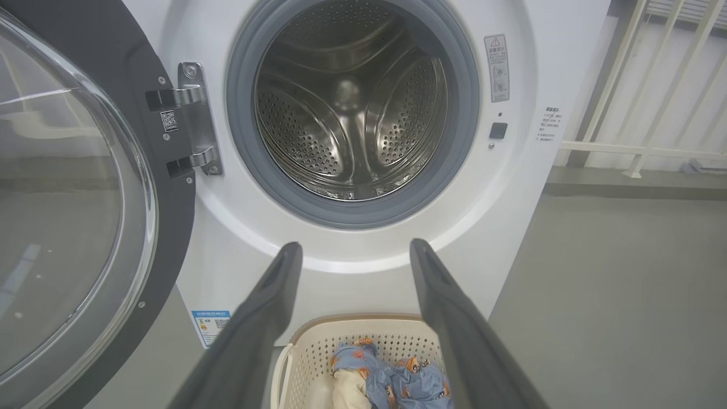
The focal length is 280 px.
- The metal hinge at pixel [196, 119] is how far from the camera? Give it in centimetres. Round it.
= 34
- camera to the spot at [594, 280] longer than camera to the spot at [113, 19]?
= Yes
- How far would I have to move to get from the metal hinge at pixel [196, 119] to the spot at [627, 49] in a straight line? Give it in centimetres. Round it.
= 171
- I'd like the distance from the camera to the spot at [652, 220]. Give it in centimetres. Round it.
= 119
